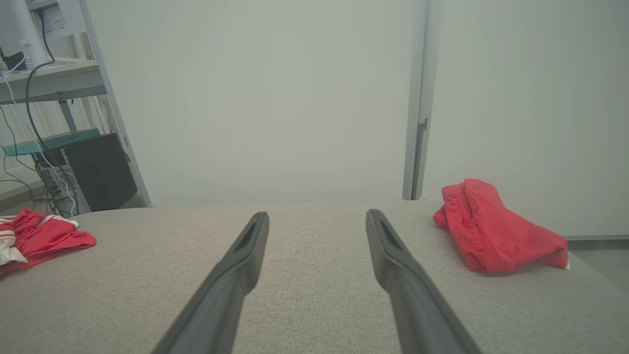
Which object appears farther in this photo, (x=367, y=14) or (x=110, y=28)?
(x=110, y=28)

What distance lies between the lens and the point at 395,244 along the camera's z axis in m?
0.087

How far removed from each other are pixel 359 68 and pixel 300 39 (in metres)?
0.186

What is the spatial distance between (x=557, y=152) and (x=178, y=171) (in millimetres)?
1267

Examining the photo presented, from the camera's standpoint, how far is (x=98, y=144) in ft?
5.001

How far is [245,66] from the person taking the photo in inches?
28.61

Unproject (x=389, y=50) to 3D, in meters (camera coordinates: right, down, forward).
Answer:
(0.212, -0.409, 0.673)

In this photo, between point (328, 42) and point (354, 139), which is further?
point (354, 139)

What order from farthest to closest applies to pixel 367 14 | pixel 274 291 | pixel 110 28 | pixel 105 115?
pixel 105 115 > pixel 110 28 > pixel 367 14 > pixel 274 291

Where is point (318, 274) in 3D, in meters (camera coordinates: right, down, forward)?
(0.006, 0.100, 0.314)

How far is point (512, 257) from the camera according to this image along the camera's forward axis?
0.288 m

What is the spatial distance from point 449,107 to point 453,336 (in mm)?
812

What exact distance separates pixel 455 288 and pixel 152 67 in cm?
97.4

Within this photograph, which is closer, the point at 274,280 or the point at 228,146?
the point at 274,280

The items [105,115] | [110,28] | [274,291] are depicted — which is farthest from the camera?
[105,115]

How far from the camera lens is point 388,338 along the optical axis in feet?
0.764

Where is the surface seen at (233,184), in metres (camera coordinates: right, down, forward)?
(-0.295, -0.047, 0.890)

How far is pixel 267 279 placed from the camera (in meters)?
0.311

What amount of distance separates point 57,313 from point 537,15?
44.72 inches

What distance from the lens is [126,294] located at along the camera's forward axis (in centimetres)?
30.2

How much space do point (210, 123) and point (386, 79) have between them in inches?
22.64

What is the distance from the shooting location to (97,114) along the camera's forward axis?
113.20 inches

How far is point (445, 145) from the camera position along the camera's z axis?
76.0 cm
